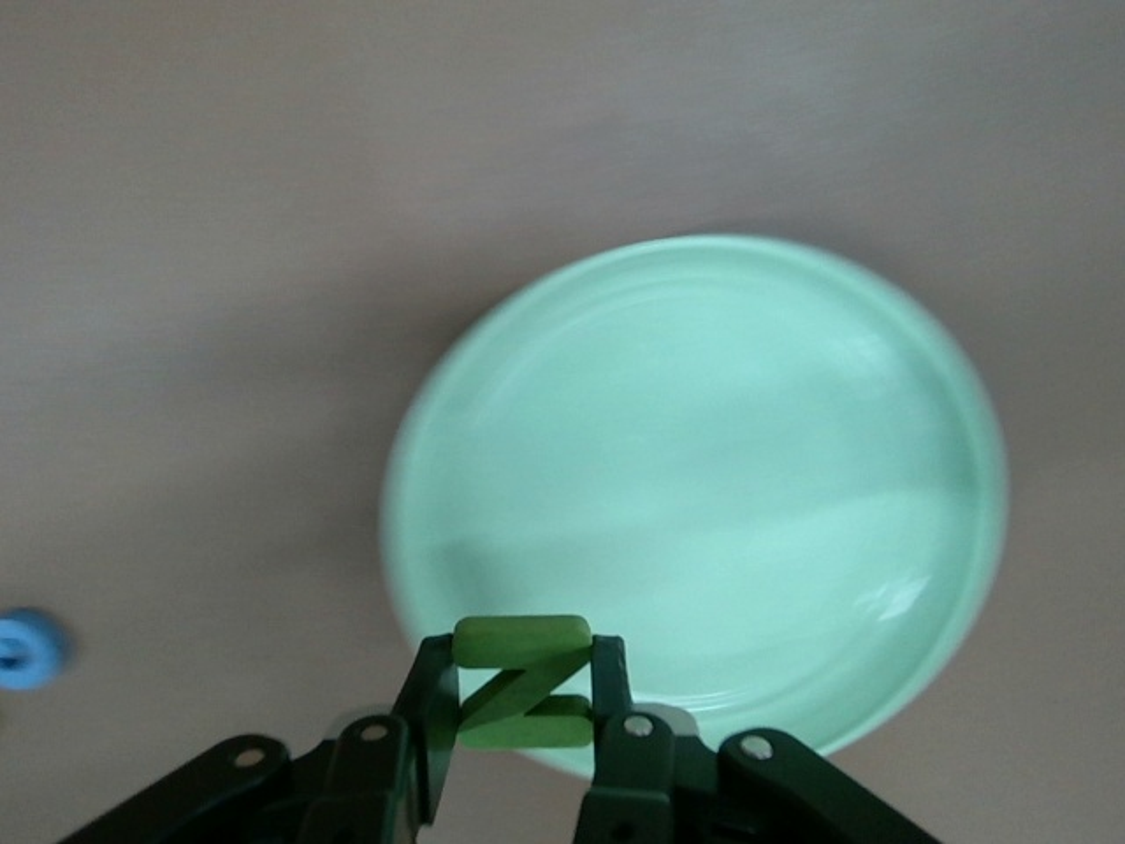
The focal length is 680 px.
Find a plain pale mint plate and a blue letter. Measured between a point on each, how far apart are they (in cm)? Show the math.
Plain pale mint plate: at (704, 475), depth: about 24.0 cm
Blue letter: at (27, 647), depth: about 26.2 cm
Difference in the image plane: about 26.7 cm
Depth difference = 26.2 - 24.0 = 2.2 cm
Distance = sqrt(difference in the image plane^2 + depth difference^2) = sqrt(26.7^2 + 2.2^2) = 26.8 cm
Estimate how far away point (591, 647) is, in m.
0.151
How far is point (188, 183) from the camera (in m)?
0.218
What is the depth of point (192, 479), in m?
0.247
